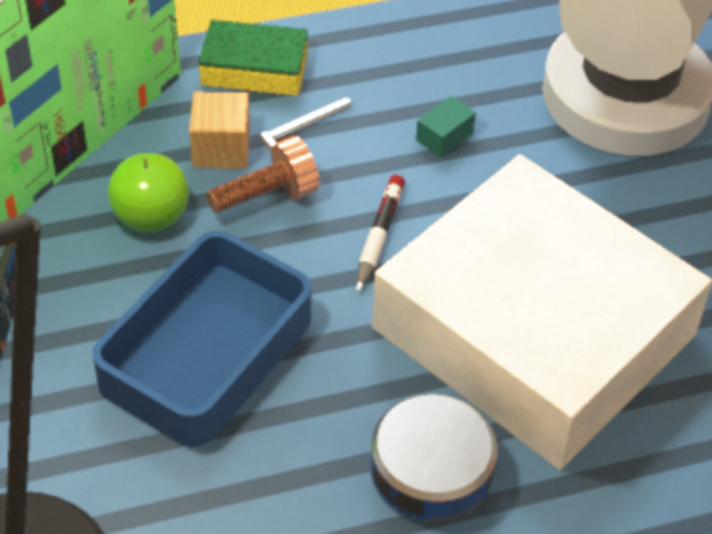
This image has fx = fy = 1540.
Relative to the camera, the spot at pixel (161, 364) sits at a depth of 111.7 cm.
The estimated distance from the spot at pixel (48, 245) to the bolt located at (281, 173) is 18.8 cm.
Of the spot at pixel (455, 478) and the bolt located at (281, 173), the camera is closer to the spot at pixel (455, 478).
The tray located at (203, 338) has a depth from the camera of 113.3 cm.
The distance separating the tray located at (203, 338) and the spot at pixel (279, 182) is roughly 14.7 cm.
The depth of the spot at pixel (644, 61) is 119.3 cm.
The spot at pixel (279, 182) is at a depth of 120.4 cm.
